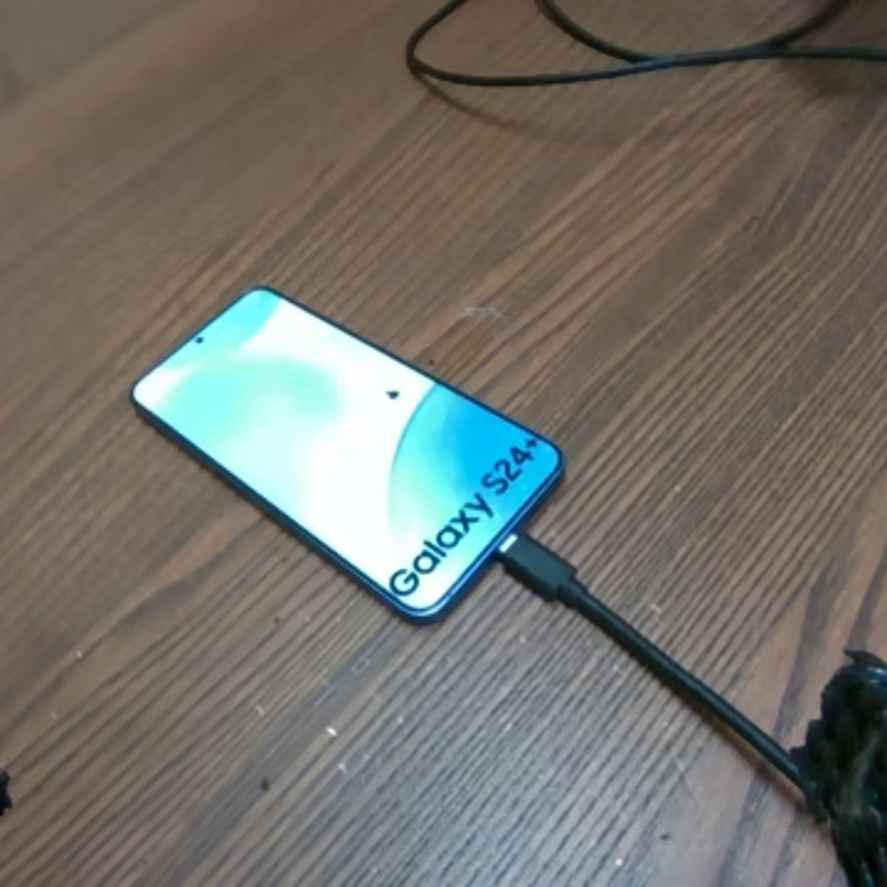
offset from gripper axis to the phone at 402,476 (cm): right: 0.8, then down: 5.2
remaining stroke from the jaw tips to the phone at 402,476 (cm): 16.0
